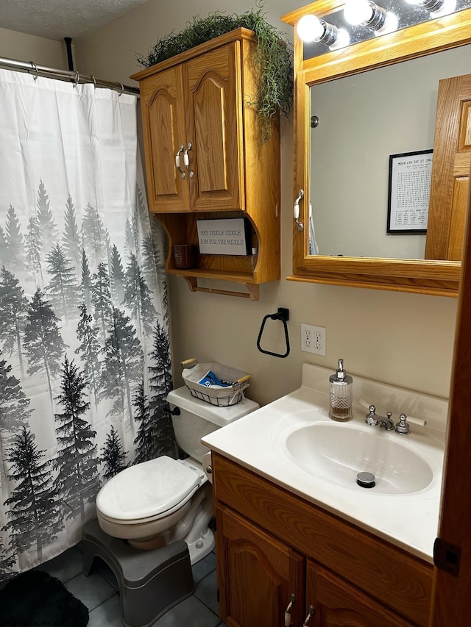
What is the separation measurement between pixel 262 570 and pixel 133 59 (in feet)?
7.24

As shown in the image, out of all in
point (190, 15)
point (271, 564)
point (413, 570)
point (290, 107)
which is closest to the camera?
point (413, 570)

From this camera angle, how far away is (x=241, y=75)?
1389mm

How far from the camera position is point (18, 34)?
2217 millimetres

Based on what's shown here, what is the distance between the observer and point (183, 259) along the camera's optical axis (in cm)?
193

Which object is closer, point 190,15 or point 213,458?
point 213,458

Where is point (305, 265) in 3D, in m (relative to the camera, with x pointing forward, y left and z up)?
(1.38, -0.22, 0.15)

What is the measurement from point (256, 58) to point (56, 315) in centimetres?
117

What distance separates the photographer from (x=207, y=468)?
1590mm

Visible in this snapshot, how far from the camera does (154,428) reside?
6.98ft

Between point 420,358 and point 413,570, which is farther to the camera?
point 420,358

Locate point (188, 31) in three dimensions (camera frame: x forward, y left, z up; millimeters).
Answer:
(1518, 164, 991)

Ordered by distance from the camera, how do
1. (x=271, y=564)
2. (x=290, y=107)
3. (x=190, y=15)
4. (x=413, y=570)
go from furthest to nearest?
(x=190, y=15)
(x=290, y=107)
(x=271, y=564)
(x=413, y=570)

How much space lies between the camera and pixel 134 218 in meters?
1.87

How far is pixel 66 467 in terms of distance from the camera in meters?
1.82

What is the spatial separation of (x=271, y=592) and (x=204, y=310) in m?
1.17

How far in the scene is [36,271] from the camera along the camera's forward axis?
63.7 inches

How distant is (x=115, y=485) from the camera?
5.68ft

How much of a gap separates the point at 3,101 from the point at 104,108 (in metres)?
0.37

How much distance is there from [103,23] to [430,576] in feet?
8.42

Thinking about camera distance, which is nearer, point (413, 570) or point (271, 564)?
point (413, 570)

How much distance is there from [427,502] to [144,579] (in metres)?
1.11

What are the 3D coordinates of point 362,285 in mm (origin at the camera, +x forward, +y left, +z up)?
(1250, -368, 81)
